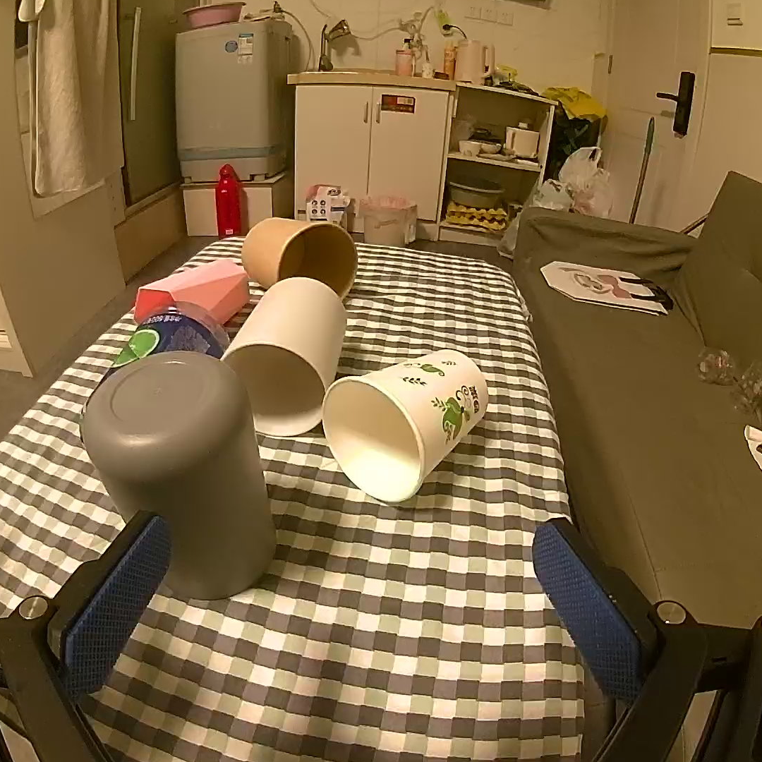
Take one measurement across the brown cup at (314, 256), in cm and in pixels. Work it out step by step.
Actual size: about 11.4 cm
Edge pixels: (241, 250), (357, 261)
Apparent size = sqrt((357 - 241)^2 + (261 - 250)^2) = 117 px
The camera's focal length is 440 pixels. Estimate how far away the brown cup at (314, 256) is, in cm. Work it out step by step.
Distance from the camera = focal length * actual size / apparent size = 440 * 11.4 / 117 = 42.9 cm
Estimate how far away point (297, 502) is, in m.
0.237
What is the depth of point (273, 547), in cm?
20.3
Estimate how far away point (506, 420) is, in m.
0.294
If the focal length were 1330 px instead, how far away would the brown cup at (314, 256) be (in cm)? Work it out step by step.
Distance from the camera = focal length * actual size / apparent size = 1330 * 11.4 / 117 = 129.6 cm
